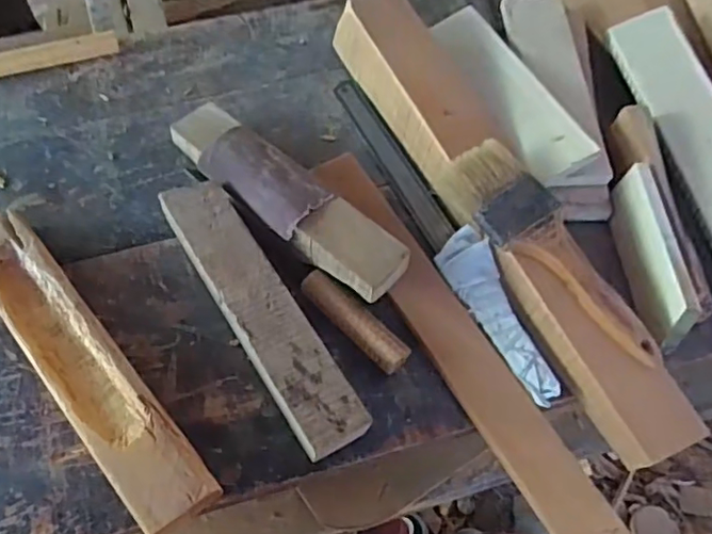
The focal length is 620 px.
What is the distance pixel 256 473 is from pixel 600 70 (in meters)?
0.443

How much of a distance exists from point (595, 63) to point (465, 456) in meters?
0.349

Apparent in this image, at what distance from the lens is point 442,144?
1.616 ft

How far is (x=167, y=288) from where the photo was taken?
1.456 feet

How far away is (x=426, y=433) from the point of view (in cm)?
41.4

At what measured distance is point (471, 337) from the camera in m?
0.443

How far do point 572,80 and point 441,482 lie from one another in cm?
33.5

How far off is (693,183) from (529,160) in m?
0.116

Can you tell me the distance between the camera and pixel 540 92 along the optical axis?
1.707 ft

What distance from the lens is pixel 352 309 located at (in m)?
0.429

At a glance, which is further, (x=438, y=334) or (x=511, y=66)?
(x=511, y=66)

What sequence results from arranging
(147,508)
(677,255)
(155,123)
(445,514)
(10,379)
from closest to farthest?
(147,508)
(10,379)
(677,255)
(155,123)
(445,514)

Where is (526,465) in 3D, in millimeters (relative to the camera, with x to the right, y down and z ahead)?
(107, 128, 402)

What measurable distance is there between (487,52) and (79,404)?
1.360 feet

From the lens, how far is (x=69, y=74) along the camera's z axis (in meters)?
0.537

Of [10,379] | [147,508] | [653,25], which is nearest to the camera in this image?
[147,508]

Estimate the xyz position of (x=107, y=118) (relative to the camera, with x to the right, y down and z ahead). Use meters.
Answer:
(-0.209, -0.121, 0.517)

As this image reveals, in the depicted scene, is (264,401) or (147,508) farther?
(264,401)

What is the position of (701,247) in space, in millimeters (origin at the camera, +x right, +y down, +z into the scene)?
(239, -9, 483)

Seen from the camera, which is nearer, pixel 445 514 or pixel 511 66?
pixel 511 66

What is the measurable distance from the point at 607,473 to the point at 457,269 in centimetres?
86.4

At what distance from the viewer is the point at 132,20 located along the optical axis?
0.604m

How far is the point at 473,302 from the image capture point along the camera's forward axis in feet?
1.495
